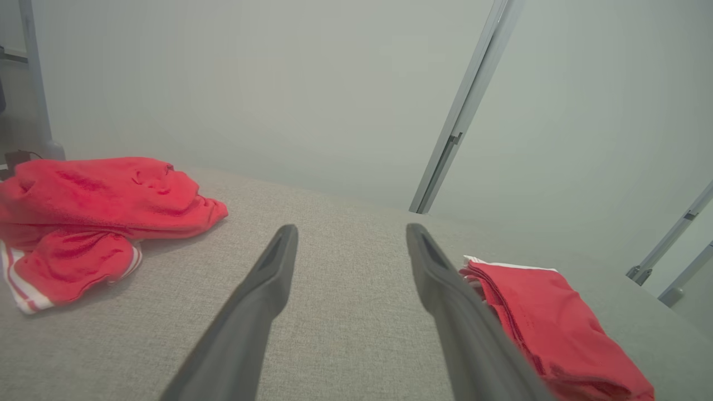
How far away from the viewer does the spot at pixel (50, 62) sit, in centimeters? Its depth is about 54.9 centimeters.
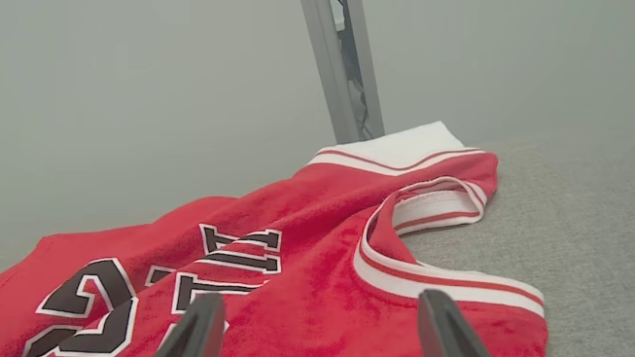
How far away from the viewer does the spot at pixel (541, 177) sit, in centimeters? Its depth is about 31.8 centimeters.
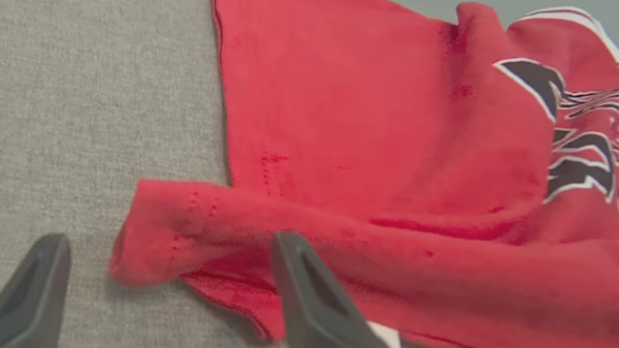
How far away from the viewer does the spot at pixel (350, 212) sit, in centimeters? Its depth is about 16.9 centimeters.
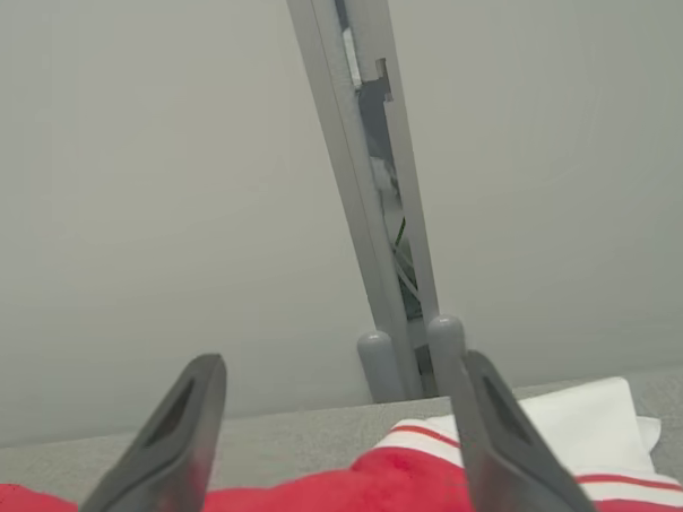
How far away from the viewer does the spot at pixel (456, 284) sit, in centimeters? Its depth is about 57.8 centimeters.
